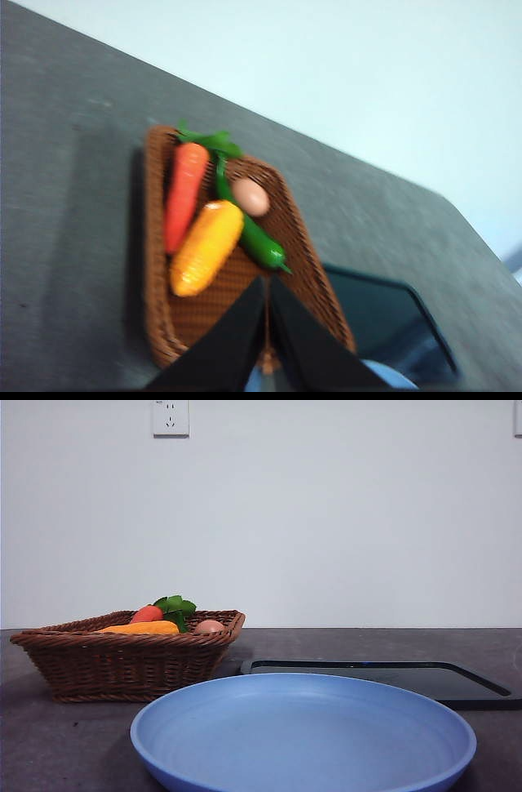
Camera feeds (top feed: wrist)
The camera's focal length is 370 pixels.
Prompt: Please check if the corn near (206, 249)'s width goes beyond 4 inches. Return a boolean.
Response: false

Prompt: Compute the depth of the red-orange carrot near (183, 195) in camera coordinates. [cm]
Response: The depth is 39.6 centimetres.

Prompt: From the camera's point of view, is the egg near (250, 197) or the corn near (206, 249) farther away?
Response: It would be the egg.

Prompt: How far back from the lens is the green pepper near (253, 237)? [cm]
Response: The green pepper near (253, 237) sits about 43.0 centimetres away.

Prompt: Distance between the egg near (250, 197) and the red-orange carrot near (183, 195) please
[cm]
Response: 10.3 centimetres or so.

